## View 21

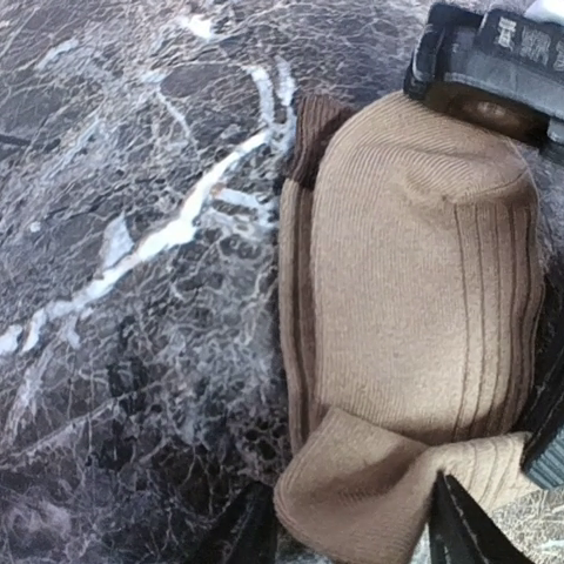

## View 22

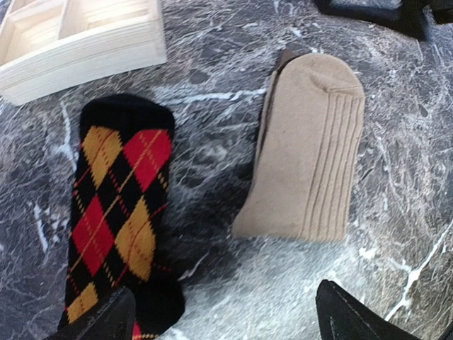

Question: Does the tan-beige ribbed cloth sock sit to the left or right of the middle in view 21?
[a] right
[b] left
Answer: a

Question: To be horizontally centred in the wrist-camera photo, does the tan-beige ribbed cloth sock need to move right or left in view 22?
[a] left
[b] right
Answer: a

